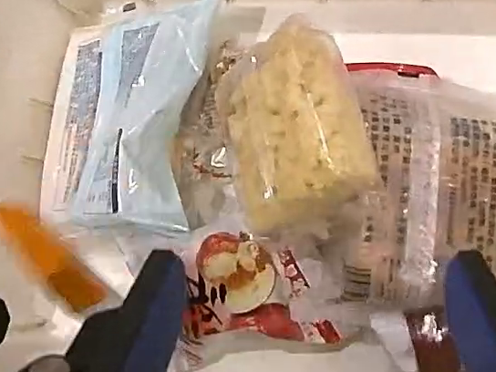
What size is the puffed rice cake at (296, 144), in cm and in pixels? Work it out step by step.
True span ≈ 7.7 cm
Edges: (267, 41), (318, 219)
Span in the image = √((318 - 267)² + (219 - 41)²) = 185 px
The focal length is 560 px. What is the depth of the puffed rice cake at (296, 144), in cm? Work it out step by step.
Depth = focal length × true span / span in the image = 560 × 7.7 / 185 = 23.3 cm
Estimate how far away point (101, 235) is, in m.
0.290
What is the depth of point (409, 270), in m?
0.222
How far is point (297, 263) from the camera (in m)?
0.247
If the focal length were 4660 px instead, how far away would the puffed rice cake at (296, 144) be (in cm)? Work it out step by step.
Depth = focal length × true span / span in the image = 4660 × 7.7 / 185 = 194.0 cm
